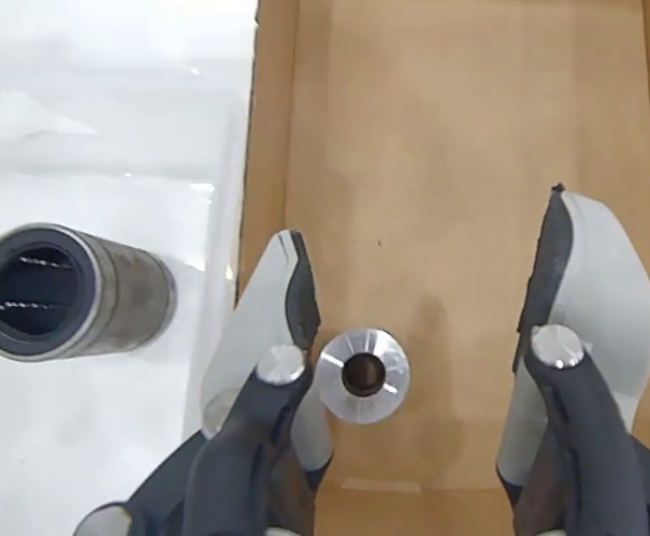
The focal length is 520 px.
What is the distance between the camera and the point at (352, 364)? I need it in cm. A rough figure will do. The camera is 21 cm from the point at (352, 364).
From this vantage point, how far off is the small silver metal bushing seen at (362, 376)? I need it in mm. 215 mm or so.
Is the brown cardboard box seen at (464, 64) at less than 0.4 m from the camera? yes
